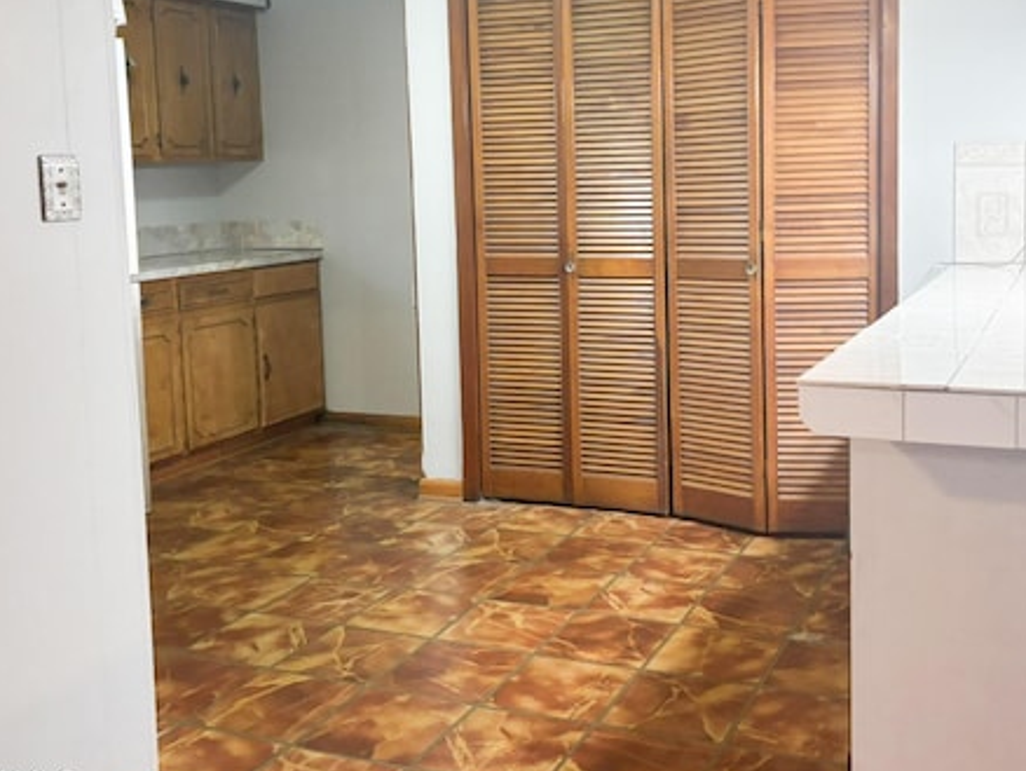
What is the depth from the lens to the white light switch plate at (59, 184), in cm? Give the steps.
Edge pixels: (57, 154), (63, 223)
Actual span across the line of sight ≈ 11.7 cm
Span in the image = √((63 − 57)² + (223 − 154)²) = 69 px
Focal length ≈ 1120 px
Distance = focal length × actual span ÷ span in the image = 1120 × 11.7 ÷ 69 = 189.9 cm
